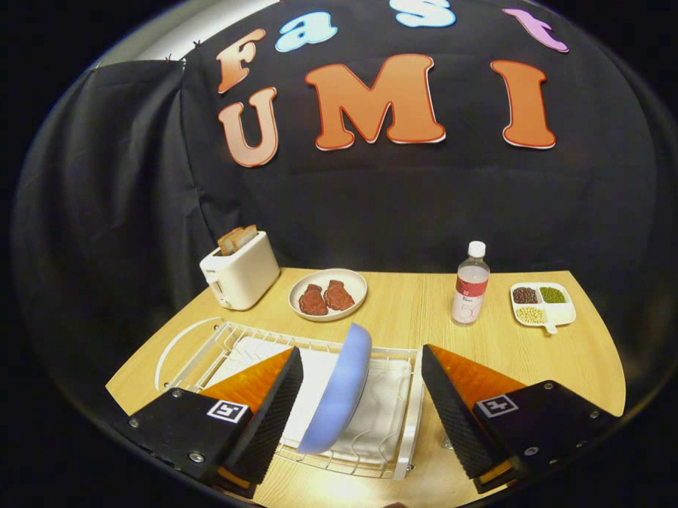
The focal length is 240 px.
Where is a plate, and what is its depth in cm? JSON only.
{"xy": [356, 285], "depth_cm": 60.4}
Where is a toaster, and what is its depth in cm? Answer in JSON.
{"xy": [241, 273], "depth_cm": 54.0}
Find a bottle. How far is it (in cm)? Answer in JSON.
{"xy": [474, 270], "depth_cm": 36.3}
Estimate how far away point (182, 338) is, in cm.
46.8
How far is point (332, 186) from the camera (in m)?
0.67
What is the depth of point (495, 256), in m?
0.61
